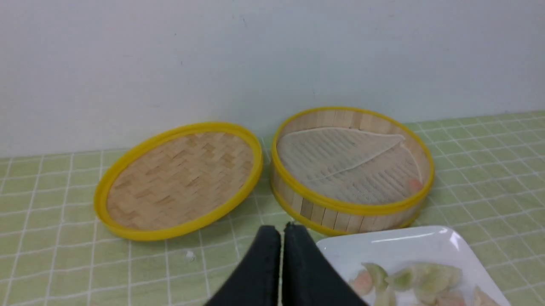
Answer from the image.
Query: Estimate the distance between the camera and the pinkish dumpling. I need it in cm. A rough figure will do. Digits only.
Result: 50
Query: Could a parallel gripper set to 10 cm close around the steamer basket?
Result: No
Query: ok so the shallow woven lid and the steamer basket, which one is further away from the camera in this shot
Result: shallow woven lid
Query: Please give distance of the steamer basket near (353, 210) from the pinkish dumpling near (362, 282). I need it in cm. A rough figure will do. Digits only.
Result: 9
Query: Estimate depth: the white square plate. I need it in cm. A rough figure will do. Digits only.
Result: 55
